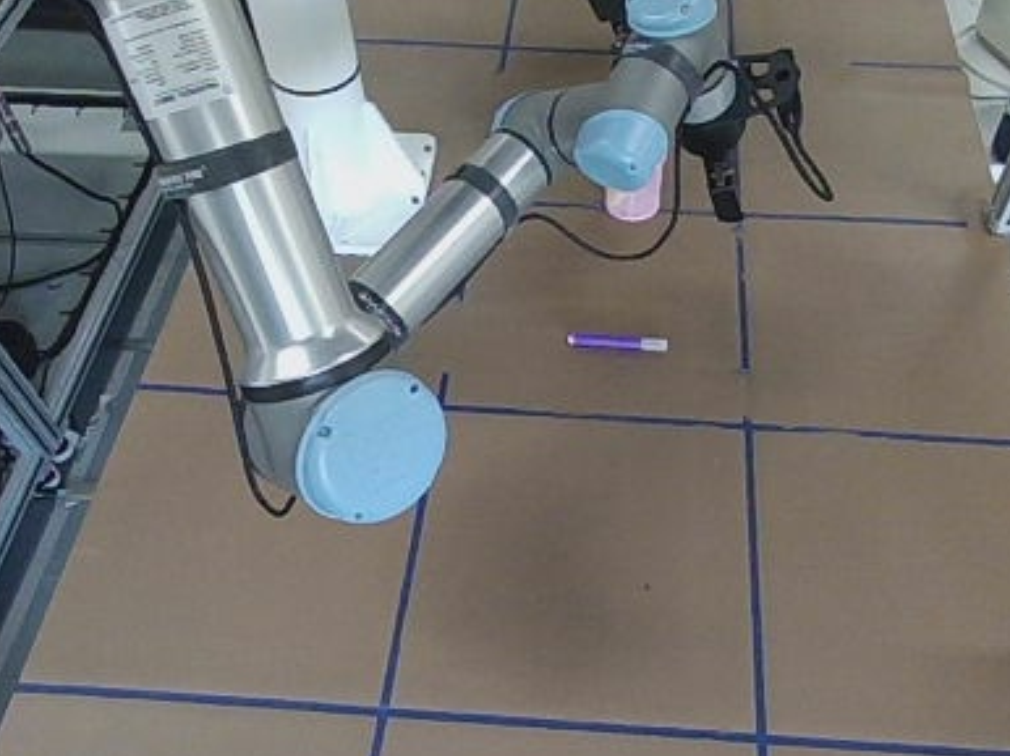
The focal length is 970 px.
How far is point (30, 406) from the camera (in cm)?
203.8
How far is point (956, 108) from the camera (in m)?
1.622
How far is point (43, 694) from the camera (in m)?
1.035
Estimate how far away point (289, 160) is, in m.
0.649
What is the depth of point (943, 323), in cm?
134.4
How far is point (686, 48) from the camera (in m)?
0.859
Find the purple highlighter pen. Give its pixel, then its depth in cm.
(595, 341), 131.4 cm
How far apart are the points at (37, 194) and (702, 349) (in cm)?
211.0
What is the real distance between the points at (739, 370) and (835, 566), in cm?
30.7
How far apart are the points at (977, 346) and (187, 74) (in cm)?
106.9
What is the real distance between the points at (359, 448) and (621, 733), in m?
0.484
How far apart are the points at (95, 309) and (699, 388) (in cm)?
169.8
